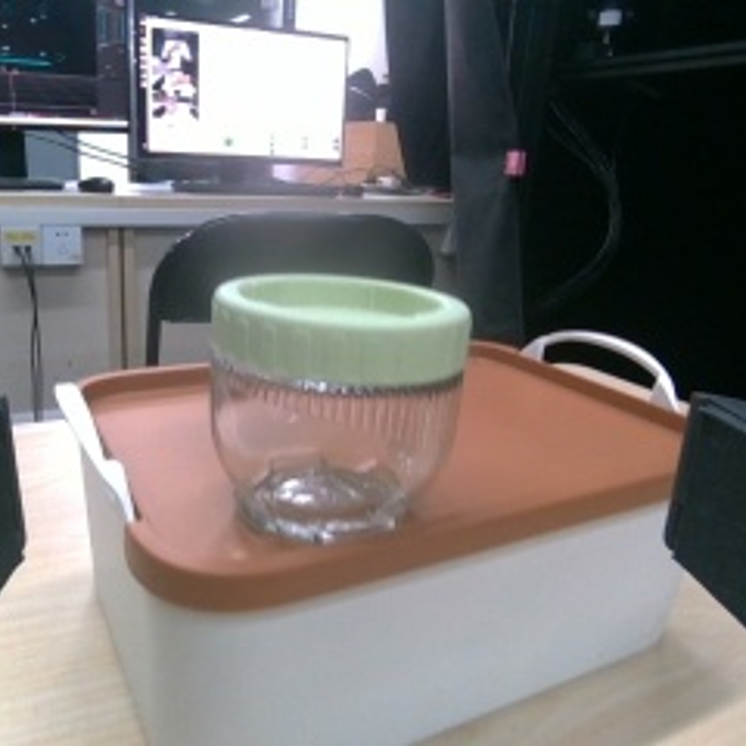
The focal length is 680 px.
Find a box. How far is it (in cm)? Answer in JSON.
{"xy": [365, 641], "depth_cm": 21.2}
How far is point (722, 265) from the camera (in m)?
1.280
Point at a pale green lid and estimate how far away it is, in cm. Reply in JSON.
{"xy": [318, 327], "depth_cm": 17.3}
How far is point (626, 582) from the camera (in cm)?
27.2
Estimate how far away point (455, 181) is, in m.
1.575
